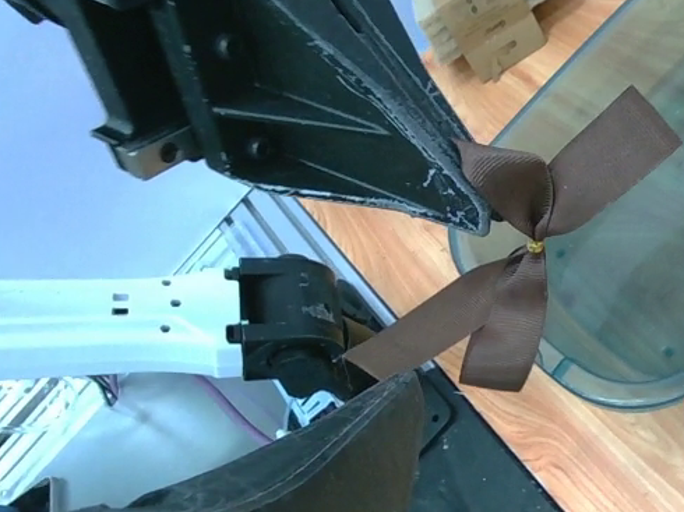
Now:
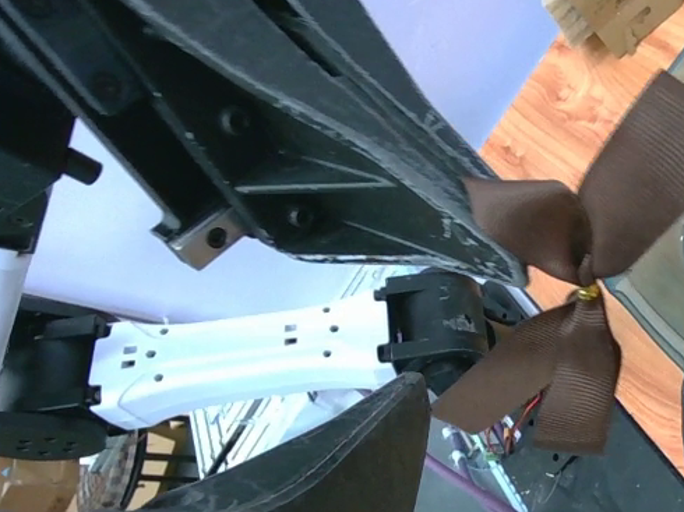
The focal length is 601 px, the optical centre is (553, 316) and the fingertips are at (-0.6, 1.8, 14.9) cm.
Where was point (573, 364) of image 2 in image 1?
[509, 312]
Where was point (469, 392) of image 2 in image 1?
[398, 338]
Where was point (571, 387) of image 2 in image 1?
[504, 332]
